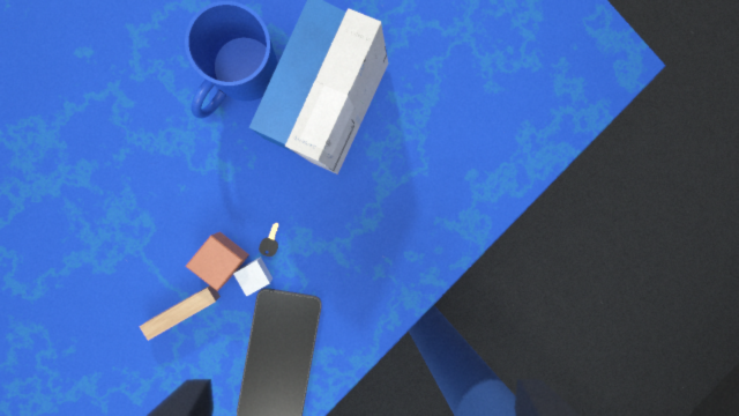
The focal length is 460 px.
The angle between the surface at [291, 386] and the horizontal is 0°.
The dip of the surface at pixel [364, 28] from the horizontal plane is 12°.
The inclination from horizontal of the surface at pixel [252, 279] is 0°.
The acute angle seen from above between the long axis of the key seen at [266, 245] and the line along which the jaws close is 70°.
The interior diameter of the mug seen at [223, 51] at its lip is 2.8 inches.
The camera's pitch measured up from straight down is 5°.
